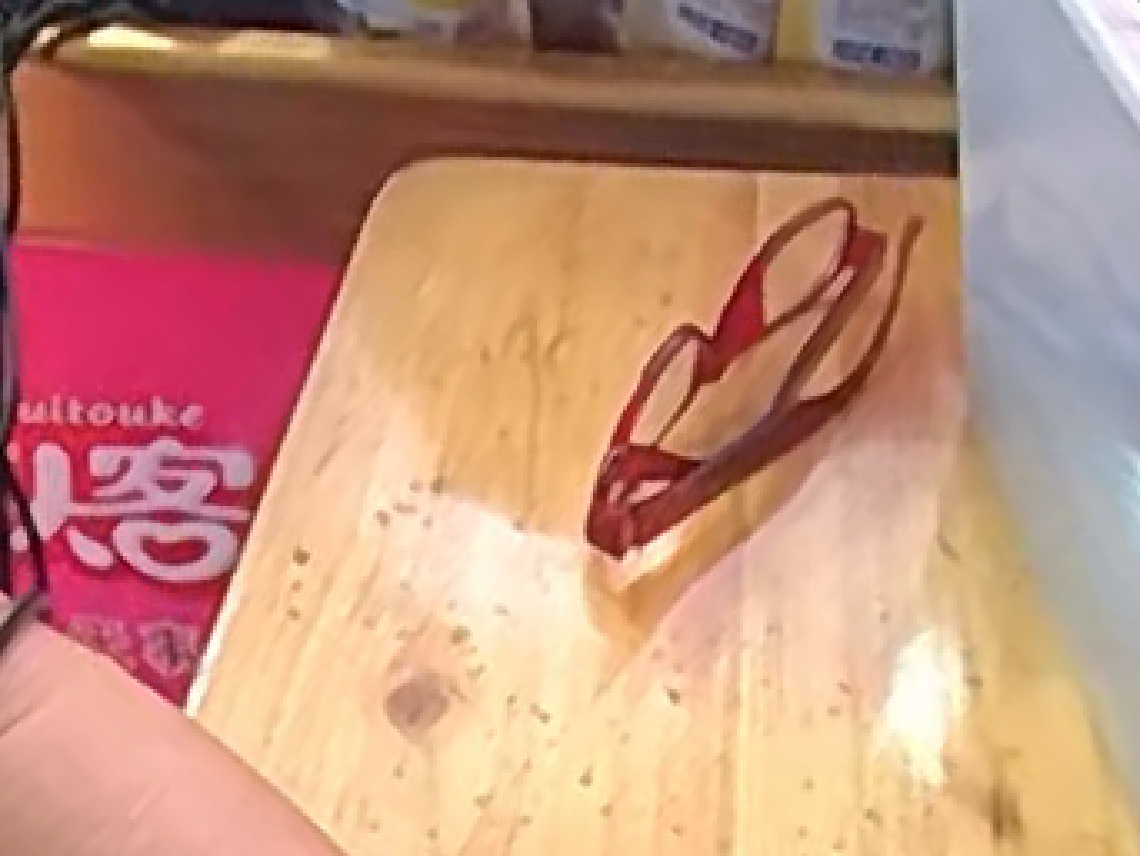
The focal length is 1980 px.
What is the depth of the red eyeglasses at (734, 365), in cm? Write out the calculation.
Edge pixels: (914, 217), (588, 545)
Physical span ~ 10.3 cm
Span in the image = sqrt((914 - 588)**2 + (545 - 217)**2) = 462 px
Distance from the camera = focal length * physical span / span in the image = 1980 * 10.3 / 462 = 44.1 cm
